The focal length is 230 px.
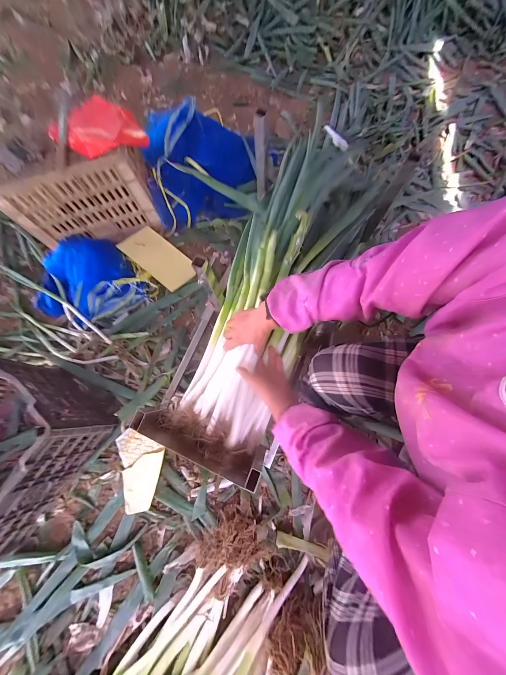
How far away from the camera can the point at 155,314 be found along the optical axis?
2.951 feet

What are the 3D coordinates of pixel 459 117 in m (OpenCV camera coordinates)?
(0.986, -1.049, 1.103)

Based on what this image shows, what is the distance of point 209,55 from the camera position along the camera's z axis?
1.38 m

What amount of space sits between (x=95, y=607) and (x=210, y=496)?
1.414 ft

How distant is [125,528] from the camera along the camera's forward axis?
69.8 centimetres

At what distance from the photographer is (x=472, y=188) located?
3.206ft

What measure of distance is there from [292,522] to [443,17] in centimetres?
249.3

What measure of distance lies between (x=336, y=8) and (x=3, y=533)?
107.10 inches

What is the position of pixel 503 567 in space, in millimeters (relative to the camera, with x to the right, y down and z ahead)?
(135, 124, 125)

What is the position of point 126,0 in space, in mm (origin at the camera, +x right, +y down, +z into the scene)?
(-797, -2117, 1455)

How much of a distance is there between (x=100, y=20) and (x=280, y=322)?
8.465 feet

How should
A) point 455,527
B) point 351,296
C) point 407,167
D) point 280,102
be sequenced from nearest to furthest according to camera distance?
point 455,527 < point 351,296 < point 407,167 < point 280,102

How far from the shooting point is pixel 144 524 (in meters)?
0.70

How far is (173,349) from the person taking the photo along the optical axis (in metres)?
0.84

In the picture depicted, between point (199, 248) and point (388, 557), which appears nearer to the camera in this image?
point (388, 557)

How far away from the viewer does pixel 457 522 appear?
153 millimetres

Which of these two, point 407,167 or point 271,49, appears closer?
point 407,167

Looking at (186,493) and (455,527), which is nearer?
(455,527)

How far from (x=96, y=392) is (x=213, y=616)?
0.72 metres

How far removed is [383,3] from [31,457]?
259.7 cm

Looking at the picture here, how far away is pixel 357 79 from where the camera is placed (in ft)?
4.10

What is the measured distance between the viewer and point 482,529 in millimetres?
139

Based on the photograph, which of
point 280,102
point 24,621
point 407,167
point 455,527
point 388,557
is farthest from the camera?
point 280,102
